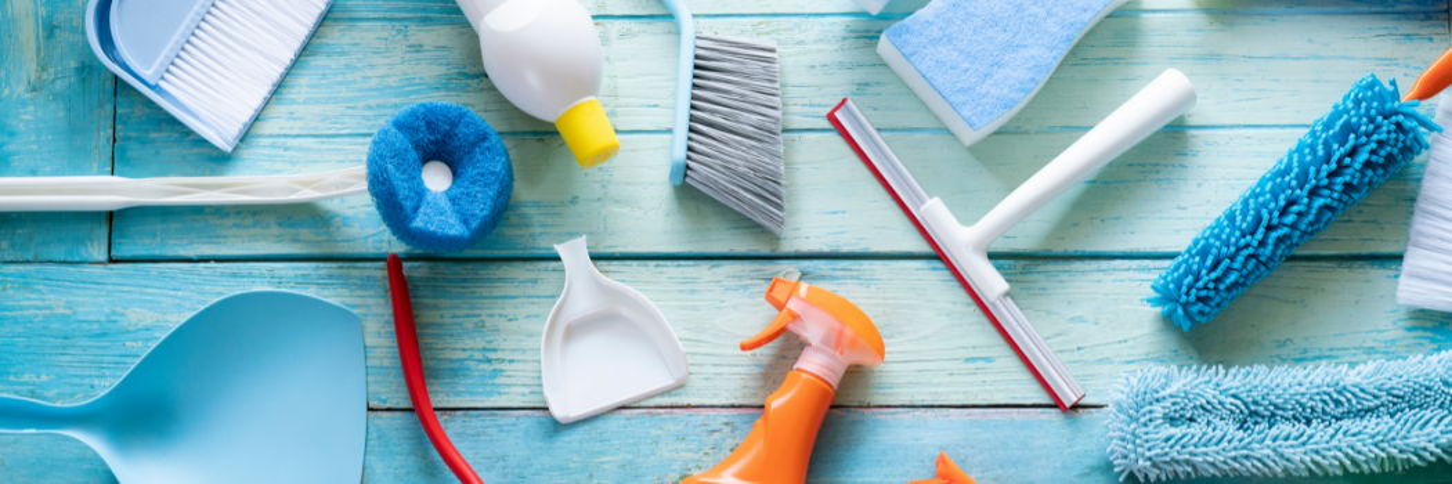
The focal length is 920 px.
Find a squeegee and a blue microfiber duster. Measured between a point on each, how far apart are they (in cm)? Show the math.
Squeegee: at (1014, 210), depth ≈ 59.2 cm
Blue microfiber duster: at (1293, 201), depth ≈ 58.3 cm
Difference in the image plane ≈ 17.5 cm
Depth difference = 59.2 - 58.3 = 0.9 cm
Straight-line distance = √(difference in the image plane² + depth difference²) = √(17.5² + 0.9²) = 17.5 cm
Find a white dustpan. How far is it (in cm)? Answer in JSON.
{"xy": [605, 343], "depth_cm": 61.9}
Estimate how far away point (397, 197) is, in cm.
53.8
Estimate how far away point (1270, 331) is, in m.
0.62
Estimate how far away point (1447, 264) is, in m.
0.61
